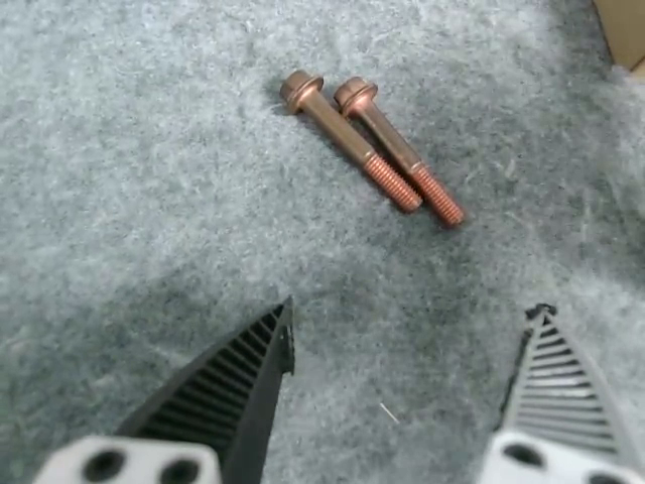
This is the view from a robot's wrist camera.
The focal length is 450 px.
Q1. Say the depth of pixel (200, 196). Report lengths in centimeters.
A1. About 18.1 cm

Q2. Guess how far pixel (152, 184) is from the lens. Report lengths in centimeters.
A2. About 18.0 cm

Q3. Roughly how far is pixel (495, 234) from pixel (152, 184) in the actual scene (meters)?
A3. About 0.142 m

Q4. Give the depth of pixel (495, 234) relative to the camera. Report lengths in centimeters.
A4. About 19.3 cm

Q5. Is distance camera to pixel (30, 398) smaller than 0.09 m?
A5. No

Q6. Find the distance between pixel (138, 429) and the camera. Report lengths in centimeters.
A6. About 8.1 cm

